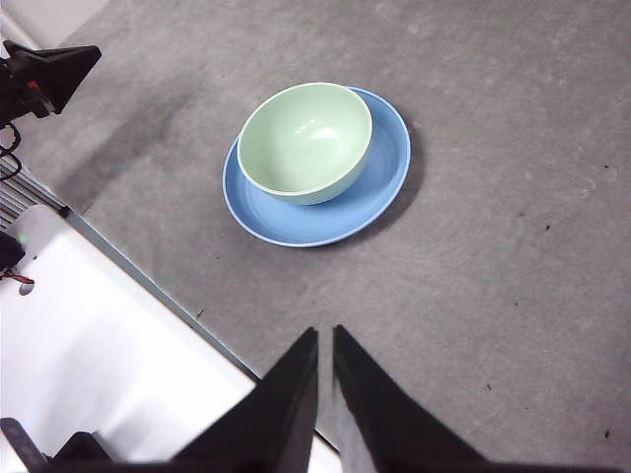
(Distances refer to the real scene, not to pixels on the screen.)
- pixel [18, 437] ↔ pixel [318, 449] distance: 235 millimeters
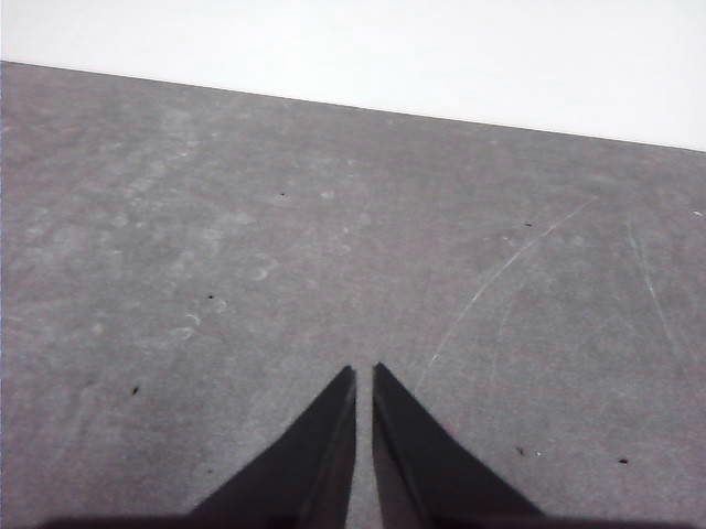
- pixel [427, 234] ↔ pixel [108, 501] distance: 295 millimeters
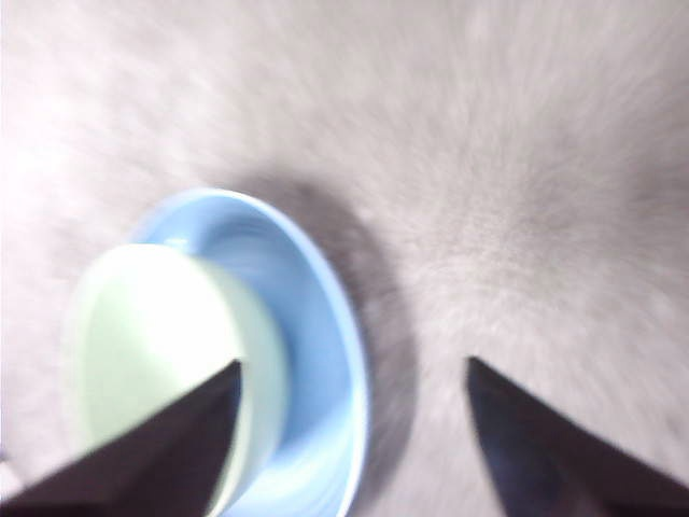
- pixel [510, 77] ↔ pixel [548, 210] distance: 54 millimeters
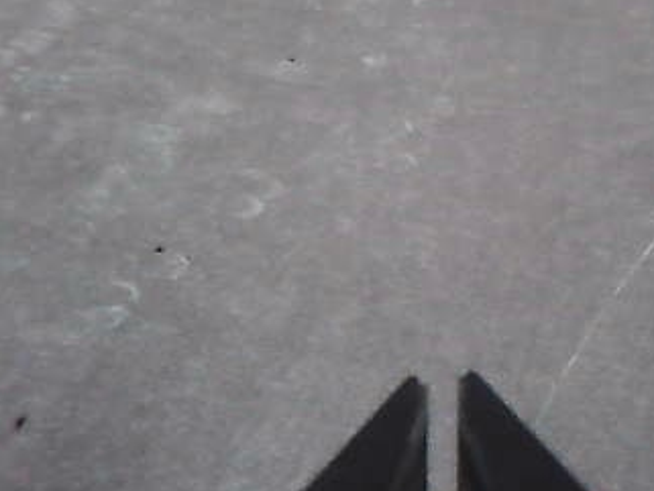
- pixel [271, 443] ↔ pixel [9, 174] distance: 164 millimeters
